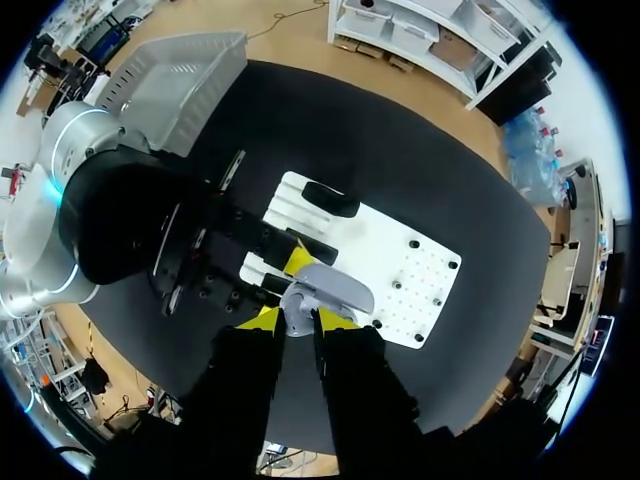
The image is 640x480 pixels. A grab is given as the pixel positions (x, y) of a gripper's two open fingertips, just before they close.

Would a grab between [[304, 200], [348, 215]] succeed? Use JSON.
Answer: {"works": false, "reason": "too_narrow"}

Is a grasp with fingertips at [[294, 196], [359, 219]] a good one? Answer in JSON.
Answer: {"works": true}

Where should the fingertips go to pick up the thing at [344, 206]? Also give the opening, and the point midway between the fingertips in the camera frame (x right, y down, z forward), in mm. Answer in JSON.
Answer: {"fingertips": [[320, 218], [340, 187]], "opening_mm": 47, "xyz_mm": [29, -38, 260]}

